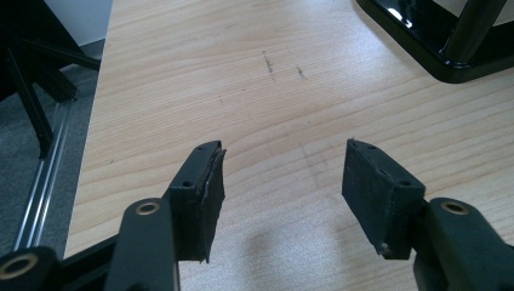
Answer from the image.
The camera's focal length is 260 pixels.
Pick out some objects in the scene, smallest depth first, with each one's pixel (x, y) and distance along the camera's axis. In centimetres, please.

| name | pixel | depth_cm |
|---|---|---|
| glossy black monitor stand | [453, 50] | 16.1 |
| black metal chair base | [34, 45] | 96.7 |

